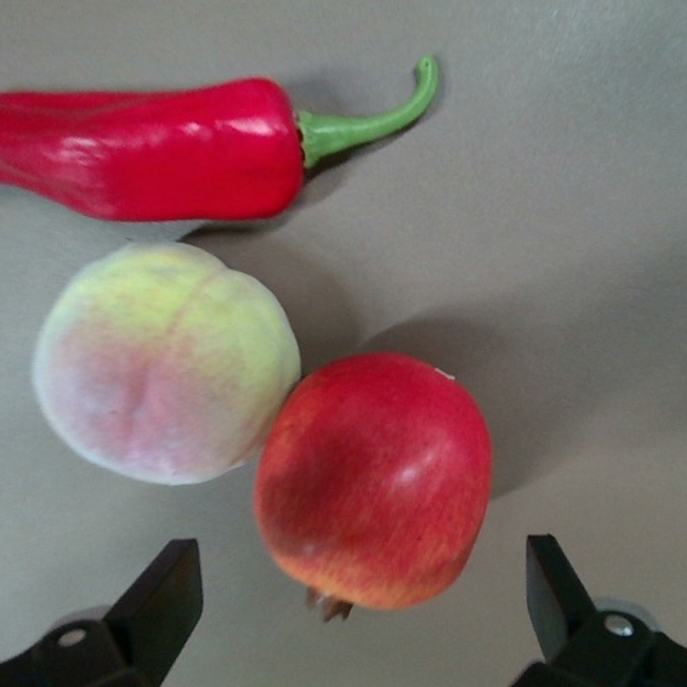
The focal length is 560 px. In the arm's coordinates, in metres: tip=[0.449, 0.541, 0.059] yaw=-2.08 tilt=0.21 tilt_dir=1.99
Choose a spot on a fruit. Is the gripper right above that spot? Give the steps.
Fruit: pixel (166, 361)
Where the gripper would land: (364, 547)
Gap right in the picture ≈ -0.050 m
Gap up in the picture ≈ 0.059 m
Picture right, in the arm's axes = (cos(yaw), sin(yaw)) = (cos(-2.08), sin(-2.08)) = (-0.487, -0.873)
Picture up, in the arm's axes = (-sin(yaw), cos(yaw)) = (0.873, -0.487)
Move = gap right × picture right + gap up × picture up = -0.050 × (-0.487, -0.873) + 0.059 × (0.873, -0.487) = (0.076, 0.015) m
Target = tip + move = (0.449, 0.541) + (0.076, 0.015) = (0.525, 0.556) m
Distance to move = √(0.076² + 0.015²) = 0.077 m
Lined up (within 0.02 m)? 0.077 ≥ 0.02, so no
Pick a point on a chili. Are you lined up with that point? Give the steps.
Chili: pixel (223, 150)
Where the gripper would land: (364, 547)
Gap right in the picture ≈ -0.039 m
Gap up in the picture ≈ 0.112 m
Picture right, in the arm's axes = (cos(yaw), sin(yaw)) = (cos(-2.08), sin(-2.08)) = (-0.487, -0.873)
Picture up, in the arm's axes = (-sin(yaw), cos(yaw)) = (0.873, -0.487)
Move = gap right × picture right + gap up × picture up = -0.039 × (-0.487, -0.873) + 0.112 × (0.873, -0.487) = (0.117, -0.020) m
Target = tip + move = (0.449, 0.541) + (0.117, -0.020) = (0.566, 0.521) m
Distance to move = √(0.117² + (-0.020)²) = 0.119 m
Lined up (within 0.02 m)? 0.119 ≥ 0.02, so no
